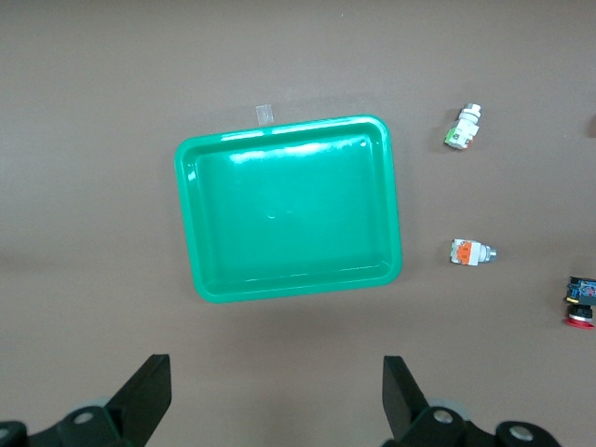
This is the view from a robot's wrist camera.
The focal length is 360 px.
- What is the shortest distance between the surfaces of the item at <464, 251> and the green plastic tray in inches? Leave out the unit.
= 3.3
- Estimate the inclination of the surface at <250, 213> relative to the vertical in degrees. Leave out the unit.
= 89
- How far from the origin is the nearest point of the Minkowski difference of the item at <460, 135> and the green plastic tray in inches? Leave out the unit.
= 3.4
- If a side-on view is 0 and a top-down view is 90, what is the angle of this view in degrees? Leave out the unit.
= 82
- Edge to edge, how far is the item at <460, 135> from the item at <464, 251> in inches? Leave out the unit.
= 5.5
